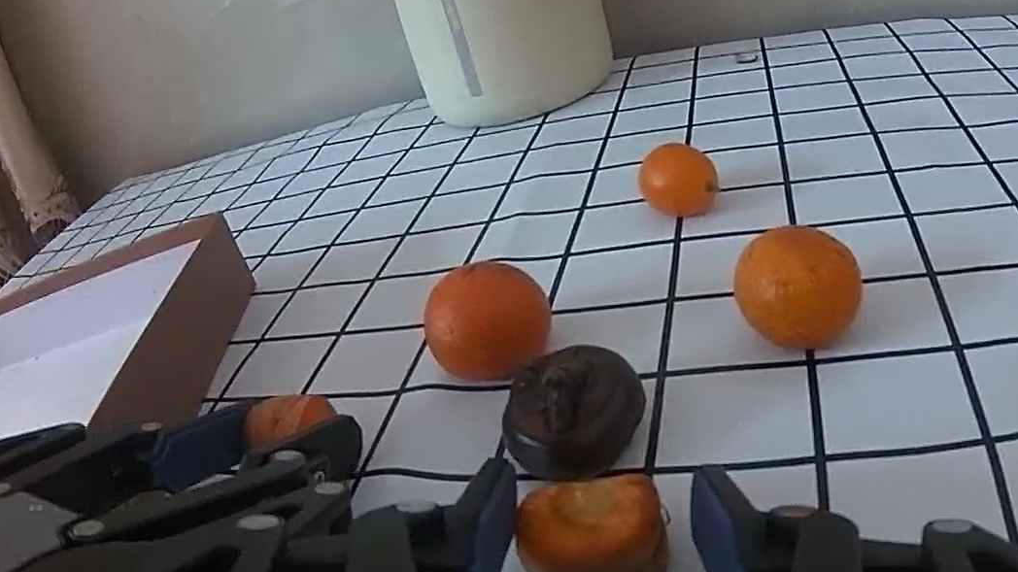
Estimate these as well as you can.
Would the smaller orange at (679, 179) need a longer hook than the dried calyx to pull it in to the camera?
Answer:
Yes.
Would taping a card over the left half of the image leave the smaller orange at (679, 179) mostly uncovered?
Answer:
Yes.
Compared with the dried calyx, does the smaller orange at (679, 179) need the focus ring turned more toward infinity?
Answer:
Yes.
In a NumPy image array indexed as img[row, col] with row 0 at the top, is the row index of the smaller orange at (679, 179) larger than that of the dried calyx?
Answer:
No.
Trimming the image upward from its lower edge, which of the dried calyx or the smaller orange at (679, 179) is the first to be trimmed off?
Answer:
The dried calyx.
